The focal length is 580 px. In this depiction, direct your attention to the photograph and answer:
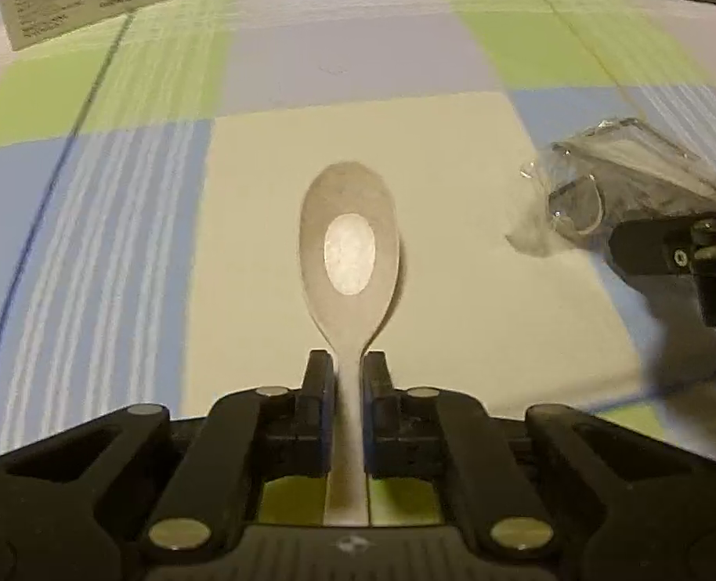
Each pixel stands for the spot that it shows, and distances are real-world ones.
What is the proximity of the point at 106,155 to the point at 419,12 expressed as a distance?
0.210m

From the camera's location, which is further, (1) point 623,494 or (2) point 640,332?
(2) point 640,332

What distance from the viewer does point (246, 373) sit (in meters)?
0.176

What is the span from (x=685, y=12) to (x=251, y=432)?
44.0 cm

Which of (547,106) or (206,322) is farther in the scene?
(547,106)

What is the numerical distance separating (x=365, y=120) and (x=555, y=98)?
0.099m

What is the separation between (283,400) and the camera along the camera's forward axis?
0.367 feet

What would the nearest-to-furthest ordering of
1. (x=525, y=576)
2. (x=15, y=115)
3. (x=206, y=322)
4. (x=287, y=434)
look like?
1. (x=525, y=576)
2. (x=287, y=434)
3. (x=206, y=322)
4. (x=15, y=115)

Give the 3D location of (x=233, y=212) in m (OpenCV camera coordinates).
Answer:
(-0.048, -0.029, 0.220)

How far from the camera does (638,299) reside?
7.63 inches

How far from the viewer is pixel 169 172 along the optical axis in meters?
0.235

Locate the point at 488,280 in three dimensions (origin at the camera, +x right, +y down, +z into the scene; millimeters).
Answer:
(45, -3, 200)

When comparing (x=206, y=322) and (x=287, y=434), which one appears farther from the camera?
(x=206, y=322)

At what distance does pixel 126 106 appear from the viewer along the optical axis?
268 mm

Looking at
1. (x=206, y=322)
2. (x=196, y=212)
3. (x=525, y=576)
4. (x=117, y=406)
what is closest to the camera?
(x=525, y=576)

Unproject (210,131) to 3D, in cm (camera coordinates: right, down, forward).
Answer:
(-6.7, -7.2, 25.4)

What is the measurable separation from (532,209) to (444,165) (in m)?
0.042

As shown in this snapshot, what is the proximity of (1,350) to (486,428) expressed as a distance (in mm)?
167

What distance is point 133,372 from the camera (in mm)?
175

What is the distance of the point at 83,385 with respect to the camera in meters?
0.171

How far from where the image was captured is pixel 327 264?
197mm

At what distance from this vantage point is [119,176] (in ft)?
0.768

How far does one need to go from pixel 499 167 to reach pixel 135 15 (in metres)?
0.265
